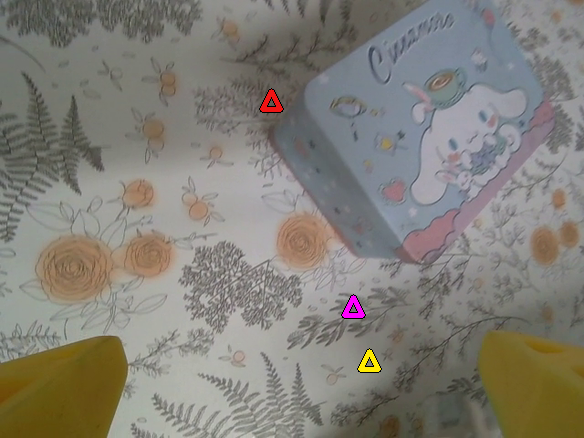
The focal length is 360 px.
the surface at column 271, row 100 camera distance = 26 cm
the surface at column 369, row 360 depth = 27 cm
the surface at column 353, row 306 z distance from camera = 27 cm
